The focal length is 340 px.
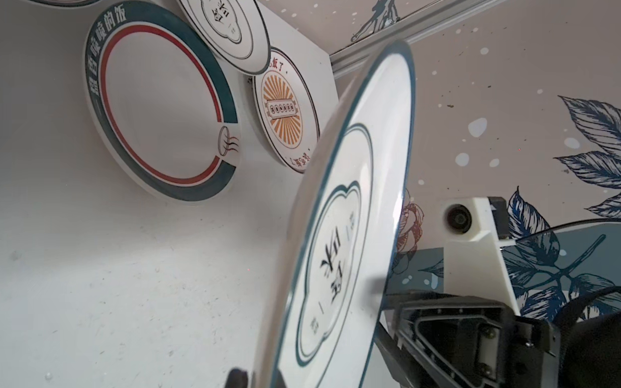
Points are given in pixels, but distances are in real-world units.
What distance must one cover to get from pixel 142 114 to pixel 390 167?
0.21m

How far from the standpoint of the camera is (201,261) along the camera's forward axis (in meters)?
0.31

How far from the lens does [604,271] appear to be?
2.072 ft

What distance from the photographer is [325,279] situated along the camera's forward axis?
152mm

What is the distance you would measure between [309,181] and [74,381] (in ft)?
0.69

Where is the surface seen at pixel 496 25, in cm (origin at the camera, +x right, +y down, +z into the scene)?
(33.4, -29.2, 69.6)

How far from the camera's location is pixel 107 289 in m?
0.22

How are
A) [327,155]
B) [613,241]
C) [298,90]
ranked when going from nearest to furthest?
[327,155] < [298,90] < [613,241]

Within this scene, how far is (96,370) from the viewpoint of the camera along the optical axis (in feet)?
0.67

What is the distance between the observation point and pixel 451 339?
0.848 feet

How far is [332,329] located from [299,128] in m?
0.41

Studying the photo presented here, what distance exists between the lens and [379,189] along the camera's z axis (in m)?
0.20

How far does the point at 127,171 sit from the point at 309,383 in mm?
186

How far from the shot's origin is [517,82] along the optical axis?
2.229 ft

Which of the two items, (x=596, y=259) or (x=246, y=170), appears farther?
(x=596, y=259)

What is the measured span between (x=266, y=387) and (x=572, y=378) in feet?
0.93

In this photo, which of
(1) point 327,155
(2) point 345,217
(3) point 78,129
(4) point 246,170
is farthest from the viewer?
(4) point 246,170

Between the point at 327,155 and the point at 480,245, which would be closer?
the point at 327,155

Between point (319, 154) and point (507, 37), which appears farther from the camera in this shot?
point (507, 37)

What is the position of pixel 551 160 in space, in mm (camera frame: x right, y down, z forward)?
(398, -53, 657)

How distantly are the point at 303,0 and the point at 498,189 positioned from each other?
1.562ft

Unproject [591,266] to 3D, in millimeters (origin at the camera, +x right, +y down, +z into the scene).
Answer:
(443, 109, 638)

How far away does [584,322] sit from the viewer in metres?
0.29
